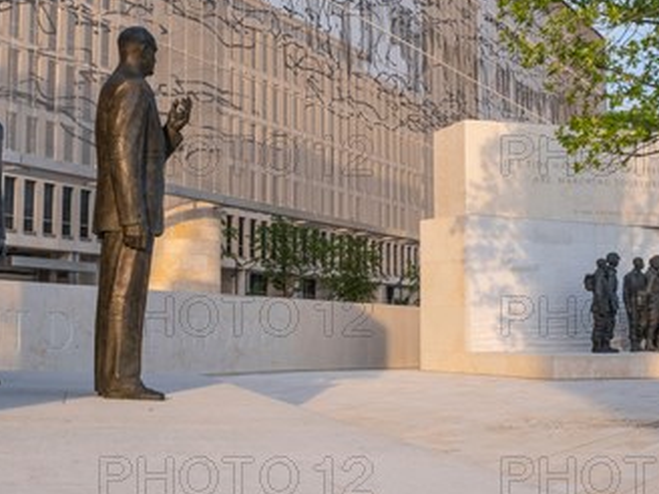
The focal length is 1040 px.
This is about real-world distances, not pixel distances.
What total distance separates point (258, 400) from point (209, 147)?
3328 centimetres

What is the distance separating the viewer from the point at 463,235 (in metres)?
25.6

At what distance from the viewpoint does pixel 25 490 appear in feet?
10.1

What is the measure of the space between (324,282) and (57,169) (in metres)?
16.0

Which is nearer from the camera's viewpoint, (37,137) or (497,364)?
(497,364)

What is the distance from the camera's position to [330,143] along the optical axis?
5098 centimetres

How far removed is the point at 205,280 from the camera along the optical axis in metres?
38.2

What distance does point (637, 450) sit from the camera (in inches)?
391

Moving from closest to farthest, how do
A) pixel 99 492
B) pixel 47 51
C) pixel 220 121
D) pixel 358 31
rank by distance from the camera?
pixel 99 492
pixel 47 51
pixel 220 121
pixel 358 31

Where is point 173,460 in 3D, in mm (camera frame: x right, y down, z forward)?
(-553, 759, 3714)

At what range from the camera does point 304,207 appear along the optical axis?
49.1 meters

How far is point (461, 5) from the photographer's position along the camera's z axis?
200 ft

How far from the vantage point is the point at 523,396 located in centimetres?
1705

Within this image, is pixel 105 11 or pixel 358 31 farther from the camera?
pixel 358 31

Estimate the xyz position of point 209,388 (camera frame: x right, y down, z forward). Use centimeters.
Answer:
(-94, 111, 821)

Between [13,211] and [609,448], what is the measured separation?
3322 cm

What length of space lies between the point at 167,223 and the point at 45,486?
35.7m

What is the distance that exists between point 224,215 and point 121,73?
37.8 meters

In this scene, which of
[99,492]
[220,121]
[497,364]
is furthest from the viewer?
[220,121]

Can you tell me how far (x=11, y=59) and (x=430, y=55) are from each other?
28729mm

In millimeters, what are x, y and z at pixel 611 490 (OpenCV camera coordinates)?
(1948, 1684, 7342)

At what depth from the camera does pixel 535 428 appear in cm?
1164

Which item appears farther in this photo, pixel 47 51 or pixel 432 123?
pixel 432 123
